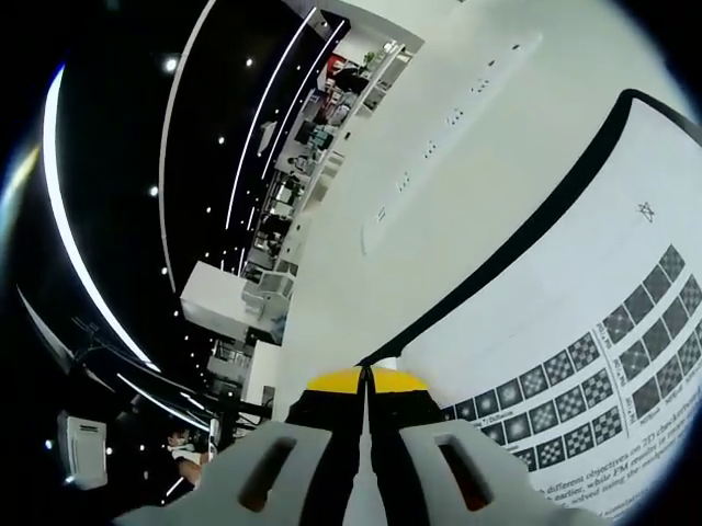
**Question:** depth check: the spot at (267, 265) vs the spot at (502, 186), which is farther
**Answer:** The spot at (267, 265) is further away.

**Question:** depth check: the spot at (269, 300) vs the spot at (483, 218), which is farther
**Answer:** The spot at (269, 300) is further away.

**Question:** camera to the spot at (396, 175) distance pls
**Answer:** About 0.25 meters from the camera.

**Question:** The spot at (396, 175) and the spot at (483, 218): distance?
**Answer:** 0.16 meters

